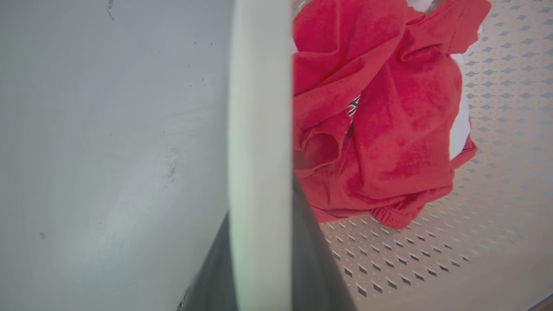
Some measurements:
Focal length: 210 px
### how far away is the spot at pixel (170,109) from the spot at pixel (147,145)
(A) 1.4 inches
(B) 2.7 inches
(B) 2.7 inches

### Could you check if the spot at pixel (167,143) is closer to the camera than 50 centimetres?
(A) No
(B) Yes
(B) Yes

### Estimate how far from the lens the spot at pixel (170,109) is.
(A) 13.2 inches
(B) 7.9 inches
(A) 13.2 inches

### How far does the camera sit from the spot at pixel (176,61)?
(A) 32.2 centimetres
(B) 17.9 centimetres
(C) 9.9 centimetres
(A) 32.2 centimetres

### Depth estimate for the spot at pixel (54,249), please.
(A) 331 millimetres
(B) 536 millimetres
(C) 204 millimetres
(A) 331 millimetres

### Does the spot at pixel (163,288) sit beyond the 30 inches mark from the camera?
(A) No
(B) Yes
(A) No

